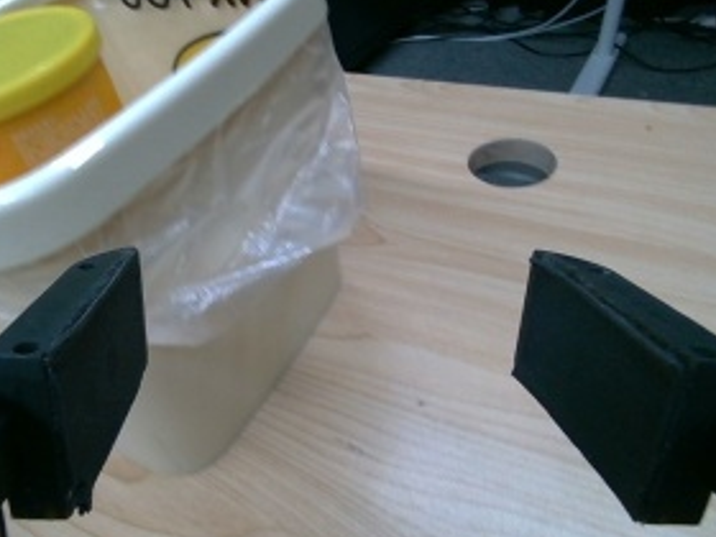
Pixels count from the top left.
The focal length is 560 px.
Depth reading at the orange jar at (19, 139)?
142 millimeters
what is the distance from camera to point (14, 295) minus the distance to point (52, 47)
-23 millimeters
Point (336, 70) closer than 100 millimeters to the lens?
No
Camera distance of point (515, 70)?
1696 millimeters
